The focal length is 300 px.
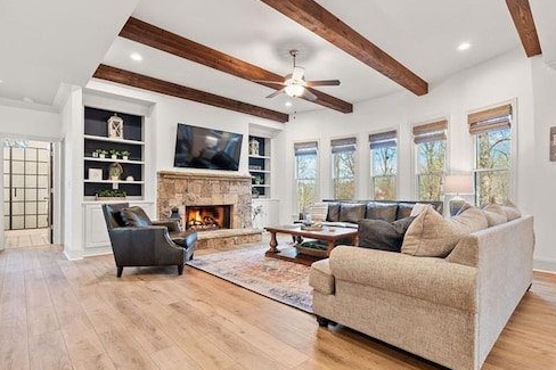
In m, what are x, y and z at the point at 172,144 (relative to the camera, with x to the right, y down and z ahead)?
(-1.93, -0.75, 5.74)

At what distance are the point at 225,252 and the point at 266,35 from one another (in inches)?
130

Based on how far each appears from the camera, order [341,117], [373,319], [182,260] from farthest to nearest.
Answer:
[341,117], [182,260], [373,319]

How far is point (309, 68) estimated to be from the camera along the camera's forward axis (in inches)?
184

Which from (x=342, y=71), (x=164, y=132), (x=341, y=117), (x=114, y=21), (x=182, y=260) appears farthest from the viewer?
(x=341, y=117)

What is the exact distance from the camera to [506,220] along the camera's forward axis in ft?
7.69

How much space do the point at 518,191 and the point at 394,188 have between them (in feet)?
7.10

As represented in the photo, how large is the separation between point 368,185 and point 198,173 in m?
3.45

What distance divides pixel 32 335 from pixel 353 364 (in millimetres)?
2243

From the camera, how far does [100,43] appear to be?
3.43 metres

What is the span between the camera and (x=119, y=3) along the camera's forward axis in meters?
2.70

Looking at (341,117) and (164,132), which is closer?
(164,132)

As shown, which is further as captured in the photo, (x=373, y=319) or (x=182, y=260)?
(x=182, y=260)

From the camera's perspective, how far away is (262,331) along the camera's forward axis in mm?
2174

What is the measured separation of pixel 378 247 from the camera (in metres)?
1.95

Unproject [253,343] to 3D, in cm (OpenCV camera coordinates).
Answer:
(-16, 107, 201)

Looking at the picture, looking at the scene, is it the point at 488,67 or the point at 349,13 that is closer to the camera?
the point at 349,13

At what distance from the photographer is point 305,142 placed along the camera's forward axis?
7303mm

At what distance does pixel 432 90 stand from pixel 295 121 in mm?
3285

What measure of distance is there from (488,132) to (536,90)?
2.65 ft

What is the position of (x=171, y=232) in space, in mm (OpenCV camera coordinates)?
(-1513, 693, 4410)

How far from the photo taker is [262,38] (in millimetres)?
3757

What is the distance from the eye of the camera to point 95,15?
287 cm
